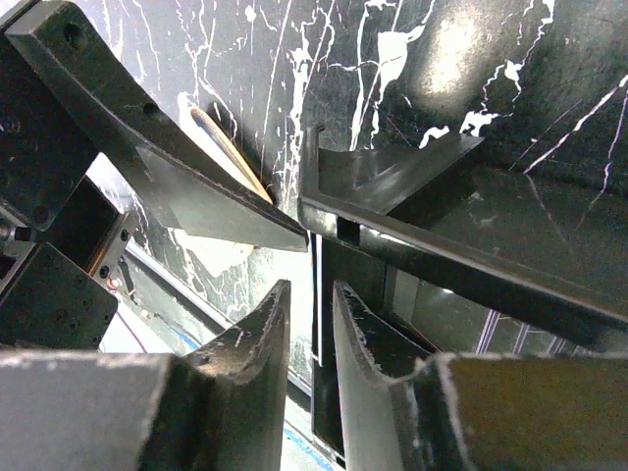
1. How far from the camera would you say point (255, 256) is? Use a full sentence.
The scene depth at point (255, 256) is 28.0 cm.
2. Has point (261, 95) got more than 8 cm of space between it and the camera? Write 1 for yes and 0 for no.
1
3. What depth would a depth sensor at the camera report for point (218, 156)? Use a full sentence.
Measured from the camera, point (218, 156) is 23.1 cm away.
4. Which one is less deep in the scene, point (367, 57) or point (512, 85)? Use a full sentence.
The nearer to the camera, of point (367, 57) and point (512, 85), is point (512, 85).
